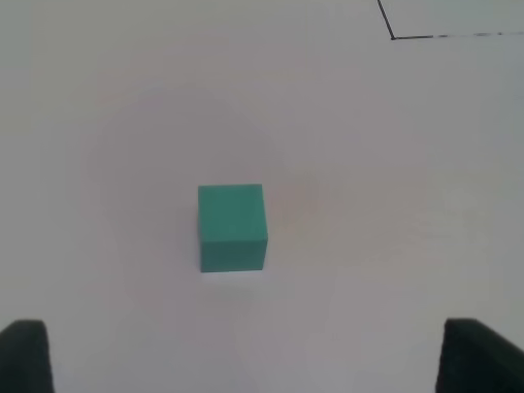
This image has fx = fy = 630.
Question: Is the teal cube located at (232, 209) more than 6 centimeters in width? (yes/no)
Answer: no

